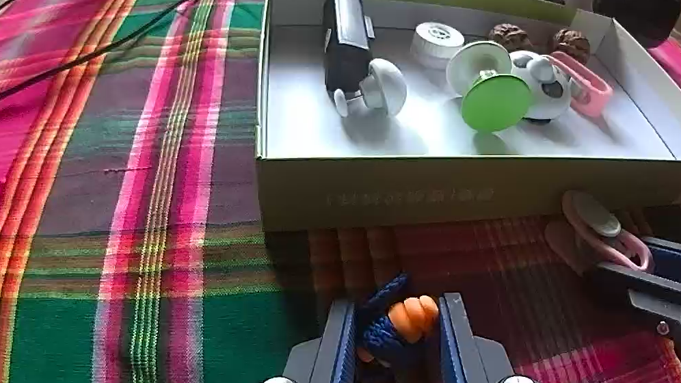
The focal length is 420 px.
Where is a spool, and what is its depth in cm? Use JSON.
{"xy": [496, 97], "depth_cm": 17.7}
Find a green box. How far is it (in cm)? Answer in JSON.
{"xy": [325, 168], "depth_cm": 11.9}
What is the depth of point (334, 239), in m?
0.144
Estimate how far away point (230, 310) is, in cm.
12.1
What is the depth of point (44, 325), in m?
0.100
